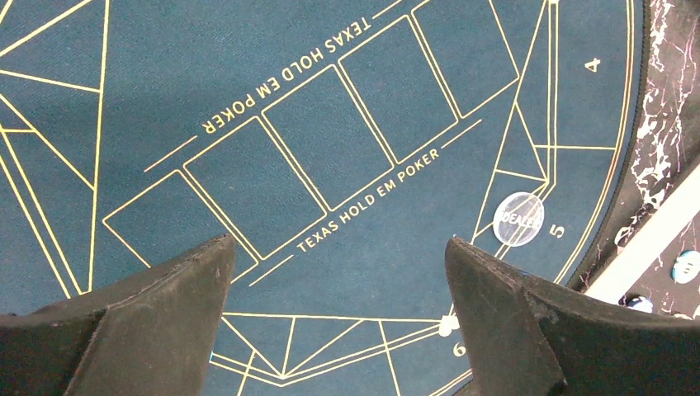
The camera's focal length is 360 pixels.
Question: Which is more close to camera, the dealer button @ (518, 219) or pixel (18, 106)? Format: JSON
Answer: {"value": "pixel (18, 106)"}

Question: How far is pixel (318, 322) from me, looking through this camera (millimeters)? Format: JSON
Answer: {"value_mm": 296}

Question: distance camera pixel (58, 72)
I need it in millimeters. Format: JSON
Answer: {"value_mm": 203}

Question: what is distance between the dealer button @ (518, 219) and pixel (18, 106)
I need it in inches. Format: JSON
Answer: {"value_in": 14.5}

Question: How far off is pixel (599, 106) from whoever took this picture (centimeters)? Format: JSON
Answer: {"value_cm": 31.3}

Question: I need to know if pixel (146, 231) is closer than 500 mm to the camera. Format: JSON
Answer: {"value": true}

